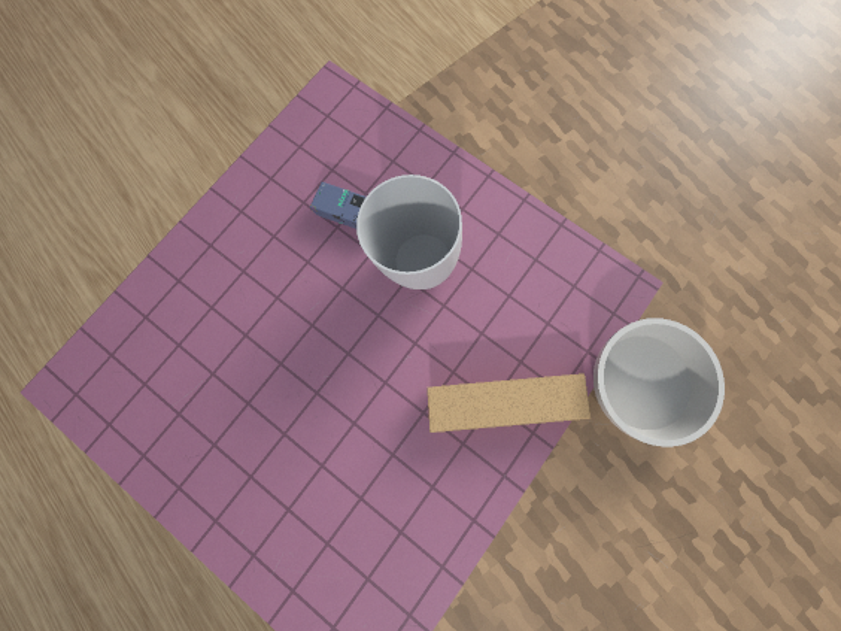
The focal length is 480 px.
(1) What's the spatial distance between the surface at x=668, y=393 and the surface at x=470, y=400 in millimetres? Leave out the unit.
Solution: 175
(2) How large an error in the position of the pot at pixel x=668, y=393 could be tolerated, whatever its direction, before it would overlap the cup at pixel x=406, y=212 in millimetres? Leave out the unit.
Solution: 140
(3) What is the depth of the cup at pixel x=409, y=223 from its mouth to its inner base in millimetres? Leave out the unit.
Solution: 100
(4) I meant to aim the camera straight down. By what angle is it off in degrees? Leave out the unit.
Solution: 11
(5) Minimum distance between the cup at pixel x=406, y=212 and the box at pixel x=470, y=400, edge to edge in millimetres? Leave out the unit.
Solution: 83
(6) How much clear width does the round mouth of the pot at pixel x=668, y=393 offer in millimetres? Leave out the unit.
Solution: 92
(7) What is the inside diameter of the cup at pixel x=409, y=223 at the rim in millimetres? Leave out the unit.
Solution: 75
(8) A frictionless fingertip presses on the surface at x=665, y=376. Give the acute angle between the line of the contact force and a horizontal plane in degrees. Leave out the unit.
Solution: 90
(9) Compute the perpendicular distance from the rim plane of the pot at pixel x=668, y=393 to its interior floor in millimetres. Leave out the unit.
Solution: 37
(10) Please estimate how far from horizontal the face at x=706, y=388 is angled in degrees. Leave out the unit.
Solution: 82
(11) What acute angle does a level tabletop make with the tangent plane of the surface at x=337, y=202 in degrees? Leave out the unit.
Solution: 0
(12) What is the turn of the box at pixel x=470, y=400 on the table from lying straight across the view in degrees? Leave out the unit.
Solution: 4
